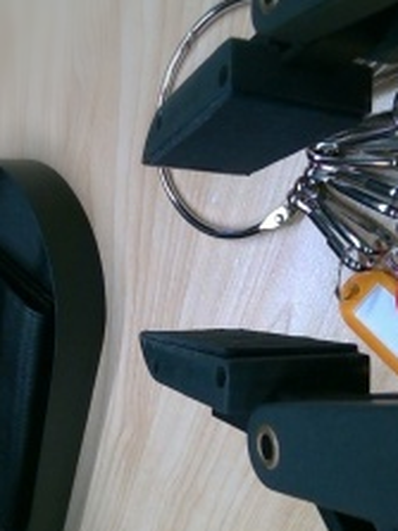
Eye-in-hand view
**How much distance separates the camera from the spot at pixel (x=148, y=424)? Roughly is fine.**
about 25 centimeters

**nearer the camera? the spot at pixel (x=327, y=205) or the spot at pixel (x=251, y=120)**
the spot at pixel (x=251, y=120)

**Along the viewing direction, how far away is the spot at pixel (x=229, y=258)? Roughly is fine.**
about 21 centimeters

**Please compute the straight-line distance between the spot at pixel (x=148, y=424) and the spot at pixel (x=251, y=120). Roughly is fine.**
about 20 centimeters

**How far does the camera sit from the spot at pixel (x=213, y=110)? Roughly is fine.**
about 8 centimeters

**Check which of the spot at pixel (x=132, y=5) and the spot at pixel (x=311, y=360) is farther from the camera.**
the spot at pixel (x=132, y=5)

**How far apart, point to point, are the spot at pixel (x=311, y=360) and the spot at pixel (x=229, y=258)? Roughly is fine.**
about 13 centimeters

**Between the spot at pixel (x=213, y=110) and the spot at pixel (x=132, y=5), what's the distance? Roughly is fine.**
about 18 centimeters

